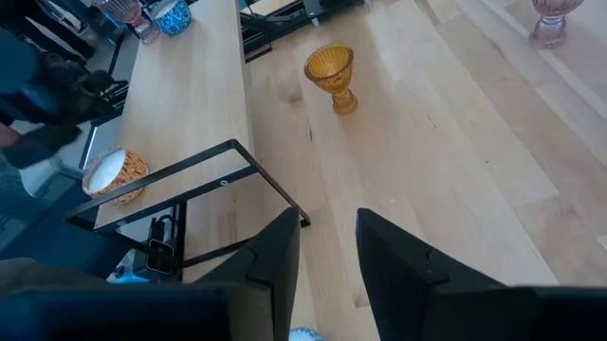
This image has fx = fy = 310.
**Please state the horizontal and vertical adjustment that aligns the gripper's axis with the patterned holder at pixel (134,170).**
0.186 metres left, 0.057 metres down.

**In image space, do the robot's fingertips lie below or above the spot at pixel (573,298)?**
Above.

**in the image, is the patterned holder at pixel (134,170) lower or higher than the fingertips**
Higher.

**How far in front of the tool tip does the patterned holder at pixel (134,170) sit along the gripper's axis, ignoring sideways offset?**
0.202 metres.

